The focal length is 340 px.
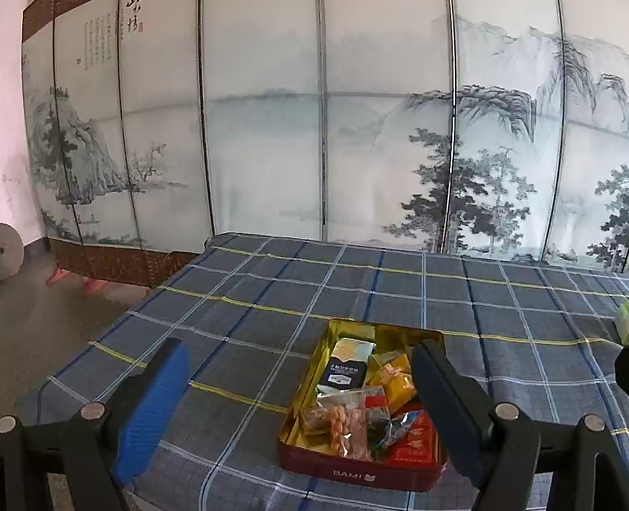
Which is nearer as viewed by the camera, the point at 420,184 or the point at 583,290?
the point at 583,290

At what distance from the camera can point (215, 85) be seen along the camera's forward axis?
1.207 meters

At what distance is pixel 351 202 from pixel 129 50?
1.262 meters

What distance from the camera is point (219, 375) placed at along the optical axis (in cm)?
44.7

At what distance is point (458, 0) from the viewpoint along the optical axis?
0.872m

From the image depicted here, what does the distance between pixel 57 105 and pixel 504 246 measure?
2.371 m

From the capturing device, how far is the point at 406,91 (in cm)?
108.4

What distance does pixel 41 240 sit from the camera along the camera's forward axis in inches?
91.13

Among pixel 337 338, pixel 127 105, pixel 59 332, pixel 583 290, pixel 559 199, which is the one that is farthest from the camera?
pixel 59 332

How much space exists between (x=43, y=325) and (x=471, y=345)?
6.926ft

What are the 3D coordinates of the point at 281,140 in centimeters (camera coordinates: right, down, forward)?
(-12.7, -45.3, 127.5)

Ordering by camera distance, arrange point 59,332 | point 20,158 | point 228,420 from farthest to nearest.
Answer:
1. point 20,158
2. point 59,332
3. point 228,420

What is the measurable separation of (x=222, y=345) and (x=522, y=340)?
1.683ft

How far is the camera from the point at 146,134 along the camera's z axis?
4.449ft

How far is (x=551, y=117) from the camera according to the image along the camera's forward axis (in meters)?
0.991

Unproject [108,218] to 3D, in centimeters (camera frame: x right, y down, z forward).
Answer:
(-113.8, -20.3, 161.0)

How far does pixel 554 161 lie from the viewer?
1.060m

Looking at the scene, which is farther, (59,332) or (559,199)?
(59,332)

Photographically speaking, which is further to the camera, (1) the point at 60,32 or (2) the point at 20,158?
(2) the point at 20,158

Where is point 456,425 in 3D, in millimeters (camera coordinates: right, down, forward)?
(39, 46, 78)

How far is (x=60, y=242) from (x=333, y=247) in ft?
6.518

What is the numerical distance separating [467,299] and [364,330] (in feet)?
0.887

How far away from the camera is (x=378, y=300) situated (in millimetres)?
638
